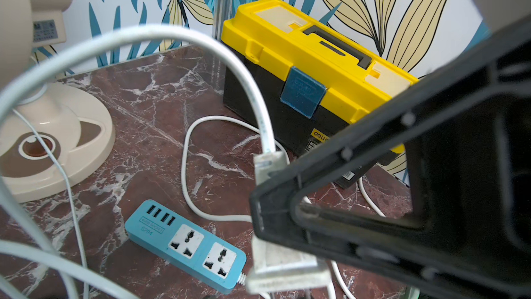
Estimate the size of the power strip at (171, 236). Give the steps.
Real size: about 15.8 cm
Opposite edges: (132, 214), (239, 276)
Apparent size = sqrt((239 - 132)^2 + (276 - 214)^2) = 124 px
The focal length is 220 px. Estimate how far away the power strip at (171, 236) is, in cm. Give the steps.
Depth = focal length * real size / apparent size = 220 * 15.8 / 124 = 28.0 cm
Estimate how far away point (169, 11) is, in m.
0.543
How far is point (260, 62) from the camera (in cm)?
36.5
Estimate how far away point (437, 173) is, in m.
0.070
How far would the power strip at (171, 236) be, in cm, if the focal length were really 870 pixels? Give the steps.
Depth = focal length * real size / apparent size = 870 * 15.8 / 124 = 110.9 cm
